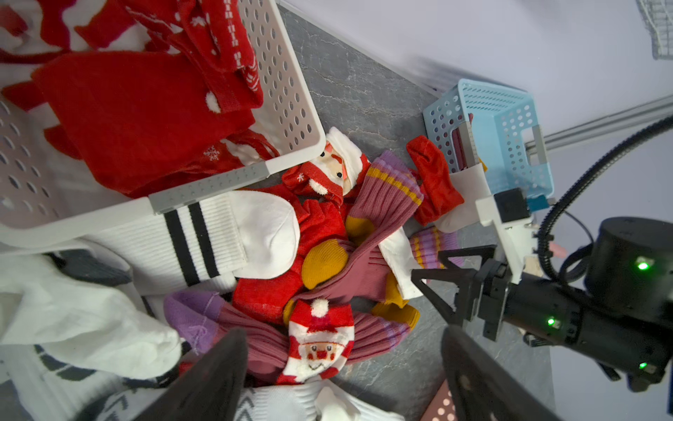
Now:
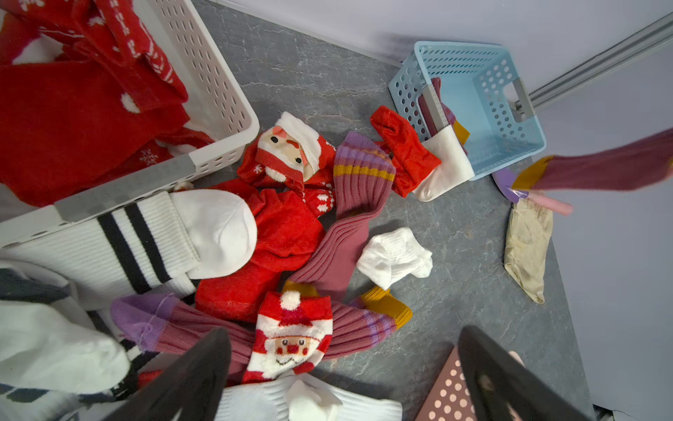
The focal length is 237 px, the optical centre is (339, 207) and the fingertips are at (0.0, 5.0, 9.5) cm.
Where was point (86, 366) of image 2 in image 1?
[142, 352]
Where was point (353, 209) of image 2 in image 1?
[381, 225]
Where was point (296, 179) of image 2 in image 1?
[336, 194]
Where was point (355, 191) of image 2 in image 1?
[383, 208]
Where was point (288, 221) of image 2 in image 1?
[324, 231]
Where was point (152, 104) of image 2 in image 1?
[232, 107]
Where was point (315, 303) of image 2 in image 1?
[340, 311]
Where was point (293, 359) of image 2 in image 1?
[323, 364]
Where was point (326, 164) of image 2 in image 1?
[362, 179]
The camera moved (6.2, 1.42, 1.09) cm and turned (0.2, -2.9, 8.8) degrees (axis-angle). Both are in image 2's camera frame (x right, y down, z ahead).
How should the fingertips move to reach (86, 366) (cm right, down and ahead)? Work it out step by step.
Same point in image 1: (142, 352)
Lens distortion: small
With the camera's turn undone = (142, 352) rotated by (-0.2, 2.9, -8.8) degrees = (184, 374)
Parallax in x = 184 − 86 = 98 px
Pixels from centre = 184 − 339 = -155 px
Depth = (focal length × move right − pixels from centre × move ahead) ÷ parallax = (237 × 6.2 − (-155) × 1.09) ÷ 98 = (1469.4 − (-168.95)) ÷ 98 = 1638.35 ÷ 98 = 16.7 cm
Right of the camera ≈ -17.9 cm
Down from the camera ≈ 10.5 cm
From the fingertips = (right, down, depth) − fingertips = (-17.9, 10.5, 16.7) − (0.0, 5.0, 9.5) = (-17.9, 5.5, 7.2) cm
Between the fingers? no
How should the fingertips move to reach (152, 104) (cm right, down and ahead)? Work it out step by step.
Same point in image 1: (232, 107)
Lens distortion: small
With the camera's turn undone = (232, 107) rotated by (-0.2, 2.9, -8.8) degrees = (233, 126)
Parallax in x = 233 − 152 = 81 px
Pixels from centre = 233 − 339 = -106 px
Depth = (focal length × move right − pixels from centre × move ahead) ÷ parallax = (237 × 6.2 − (-106) × 1.09) ÷ 81 = (1469.4 − (-115.54)) ÷ 81 = 1584.94 ÷ 81 = 19.6 cm
Right of the camera ≈ -15.5 cm
Down from the camera ≈ -8.0 cm
From the fingertips = (right, down, depth) − fingertips = (-15.5, -8.0, 19.6) − (0.0, 5.0, 9.5) = (-15.5, -13.0, 10.1) cm
Between the fingers? no
